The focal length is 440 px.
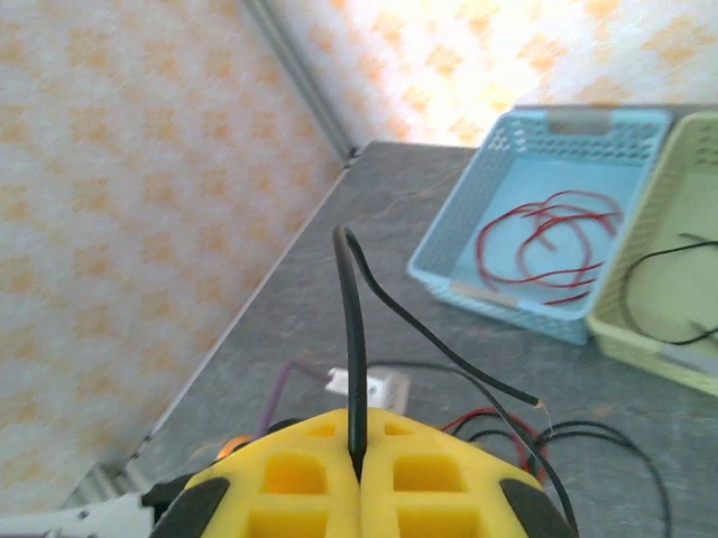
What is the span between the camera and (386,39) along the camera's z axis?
65.5cm

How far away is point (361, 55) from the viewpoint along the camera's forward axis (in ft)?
2.324

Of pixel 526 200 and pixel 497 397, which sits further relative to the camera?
pixel 526 200

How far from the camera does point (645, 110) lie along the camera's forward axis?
515 millimetres

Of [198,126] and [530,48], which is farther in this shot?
[198,126]

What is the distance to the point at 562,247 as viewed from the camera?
1.798ft

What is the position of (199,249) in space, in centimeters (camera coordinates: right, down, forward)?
(-28.0, -2.7, 74.5)

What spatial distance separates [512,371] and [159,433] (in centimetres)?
53.2

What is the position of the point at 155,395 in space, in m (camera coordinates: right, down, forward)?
(-0.355, 0.221, 0.742)

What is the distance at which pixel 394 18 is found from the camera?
24.25 inches

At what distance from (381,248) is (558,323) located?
0.309 m

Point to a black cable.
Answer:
[356, 336]

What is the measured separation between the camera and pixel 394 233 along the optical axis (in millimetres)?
699

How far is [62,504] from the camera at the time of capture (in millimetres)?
669

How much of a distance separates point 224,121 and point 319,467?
0.744 metres

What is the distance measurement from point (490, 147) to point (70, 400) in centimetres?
71.5

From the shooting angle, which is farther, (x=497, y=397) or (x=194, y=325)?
(x=194, y=325)

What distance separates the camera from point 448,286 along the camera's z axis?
0.492 meters
